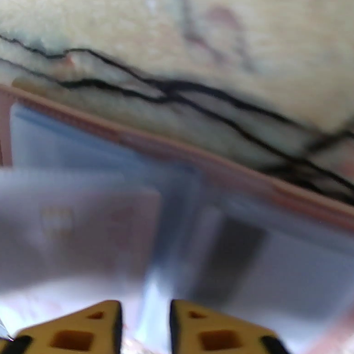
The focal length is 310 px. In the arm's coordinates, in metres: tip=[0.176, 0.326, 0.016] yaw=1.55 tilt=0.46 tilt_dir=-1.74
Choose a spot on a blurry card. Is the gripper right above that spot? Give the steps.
Blurry card: pixel (59, 220)
Spot straight below the gripper: (163, 275)
Offset right in the picture ≈ -0.025 m
Offset up in the picture ≈ 0.028 m
Picture right, in the arm's axes = (cos(yaw), sin(yaw)) = (cos(1.55), sin(1.55)) = (0.021, 1.000)
Picture up, in the arm's axes = (-sin(yaw), cos(yaw)) = (-1.000, 0.021)
Move = offset right · picture right + offset up · picture up = -0.025 · (0.021, 1.000) + 0.028 · (-1.000, 0.021) = (-0.029, -0.024) m
New position = tip + move = (0.176, 0.326) + (-0.029, -0.024) = (0.147, 0.302) m
Distance to move = √((-0.029)² + (-0.024)²) = 0.038 m
Lined up (within 0.02 m)? 0.038 ≥ 0.02, so no
